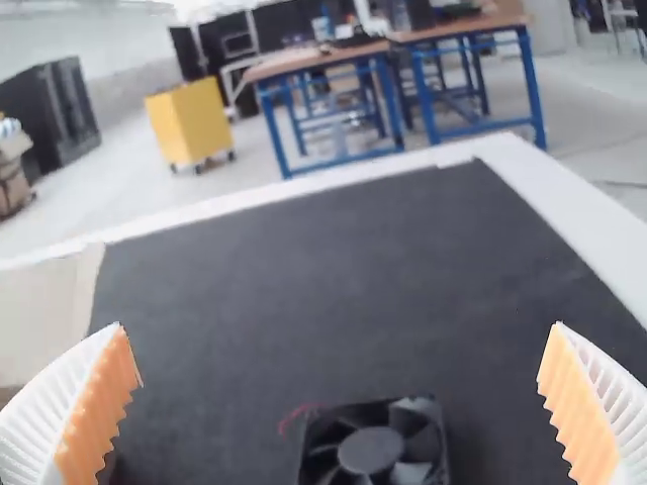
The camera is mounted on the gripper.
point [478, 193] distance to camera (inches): 30.7
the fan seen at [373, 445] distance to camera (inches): 13.1
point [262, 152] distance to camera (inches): 202.5
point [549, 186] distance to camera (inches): 29.8
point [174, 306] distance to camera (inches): 26.7
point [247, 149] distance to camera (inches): 216.6
